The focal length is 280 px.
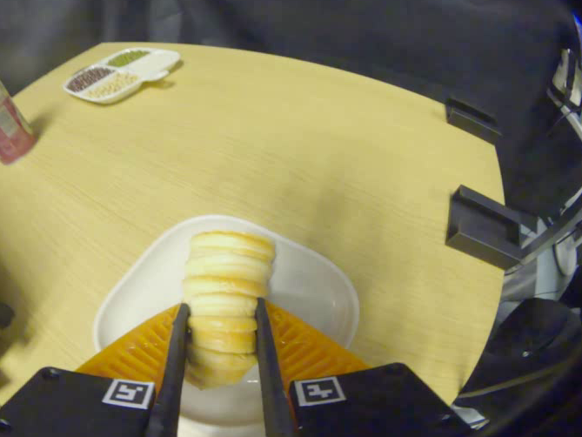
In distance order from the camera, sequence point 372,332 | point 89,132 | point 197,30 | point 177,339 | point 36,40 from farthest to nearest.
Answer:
point 197,30 → point 36,40 → point 89,132 → point 372,332 → point 177,339

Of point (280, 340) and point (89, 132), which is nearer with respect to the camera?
point (280, 340)

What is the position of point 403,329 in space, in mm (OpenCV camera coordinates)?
(76, 81, 161)

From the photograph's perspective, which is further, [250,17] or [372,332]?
[250,17]

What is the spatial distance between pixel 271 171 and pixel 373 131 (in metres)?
0.12

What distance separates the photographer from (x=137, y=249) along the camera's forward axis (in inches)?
6.42

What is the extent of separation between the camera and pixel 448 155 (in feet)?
0.86

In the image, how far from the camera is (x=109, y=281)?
0.484 ft

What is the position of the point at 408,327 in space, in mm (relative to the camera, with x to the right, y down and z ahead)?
(80, 80, 162)

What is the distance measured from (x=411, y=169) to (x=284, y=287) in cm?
16.5

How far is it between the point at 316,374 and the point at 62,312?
0.16 metres

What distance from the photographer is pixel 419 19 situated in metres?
0.34

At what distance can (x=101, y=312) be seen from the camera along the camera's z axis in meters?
0.13

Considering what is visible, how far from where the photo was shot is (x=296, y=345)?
0.342 ft

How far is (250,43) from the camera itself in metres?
0.51

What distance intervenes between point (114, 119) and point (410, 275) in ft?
1.00

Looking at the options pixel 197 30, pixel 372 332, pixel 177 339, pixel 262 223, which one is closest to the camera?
pixel 177 339

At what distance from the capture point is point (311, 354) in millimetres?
98

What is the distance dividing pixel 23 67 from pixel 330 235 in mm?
627

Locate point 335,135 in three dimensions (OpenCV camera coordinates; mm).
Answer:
(43, -84, 246)

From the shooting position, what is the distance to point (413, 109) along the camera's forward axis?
0.980 feet

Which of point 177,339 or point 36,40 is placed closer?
point 177,339

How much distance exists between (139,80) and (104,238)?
223 mm
